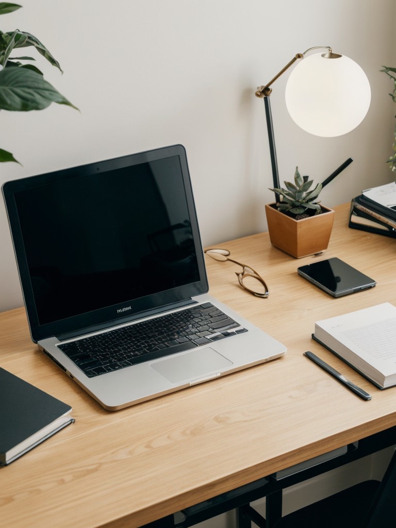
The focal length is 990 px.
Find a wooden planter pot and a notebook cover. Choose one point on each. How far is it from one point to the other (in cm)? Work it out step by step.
Wooden planter pot: at (299, 232), depth ~ 166.4 cm
Notebook cover: at (349, 364), depth ~ 139.1 cm
Difference across the image ~ 19.8 cm
Depth difference = 166.4 - 139.1 = 27.3 cm
Total distance = sqrt(difference across the image**2 + depth difference**2) = sqrt(19.8**2 + 27.3**2) = 33.7 cm
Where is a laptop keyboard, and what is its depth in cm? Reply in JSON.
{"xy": [150, 339], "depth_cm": 145.6}
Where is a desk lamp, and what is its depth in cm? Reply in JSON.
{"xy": [320, 96], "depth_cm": 160.5}
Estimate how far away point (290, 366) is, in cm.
139.5
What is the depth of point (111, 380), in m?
1.363
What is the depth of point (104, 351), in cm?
142.6
